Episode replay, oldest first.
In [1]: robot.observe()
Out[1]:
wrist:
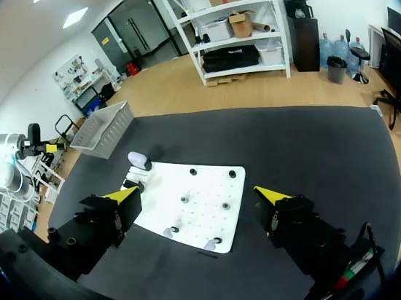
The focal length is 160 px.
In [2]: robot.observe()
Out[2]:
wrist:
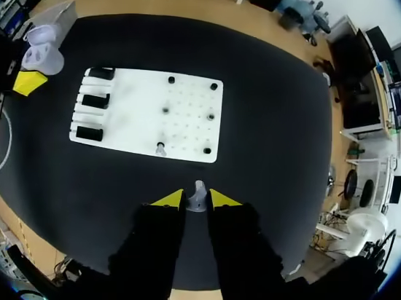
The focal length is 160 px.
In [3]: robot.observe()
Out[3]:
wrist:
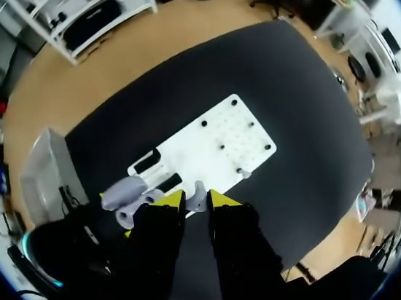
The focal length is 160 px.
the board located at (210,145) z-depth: 31.6 centimeters
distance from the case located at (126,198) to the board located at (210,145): 22.2 centimeters
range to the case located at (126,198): 11.6 centimeters
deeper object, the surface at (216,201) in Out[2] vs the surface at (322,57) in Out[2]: the surface at (322,57) in Out[2]
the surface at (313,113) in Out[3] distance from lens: 32.1 centimeters
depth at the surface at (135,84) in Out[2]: 25.2 centimeters
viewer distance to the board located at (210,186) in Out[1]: 28.3 centimeters
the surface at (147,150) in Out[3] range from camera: 32.5 centimeters
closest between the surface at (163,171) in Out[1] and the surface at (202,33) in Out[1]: the surface at (163,171) in Out[1]
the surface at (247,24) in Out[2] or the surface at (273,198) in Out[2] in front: the surface at (273,198) in Out[2]
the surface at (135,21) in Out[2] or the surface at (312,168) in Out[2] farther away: the surface at (312,168) in Out[2]
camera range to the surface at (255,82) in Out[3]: 32.9 centimeters
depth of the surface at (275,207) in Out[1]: 7.4 centimeters
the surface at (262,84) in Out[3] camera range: 32.9 centimeters
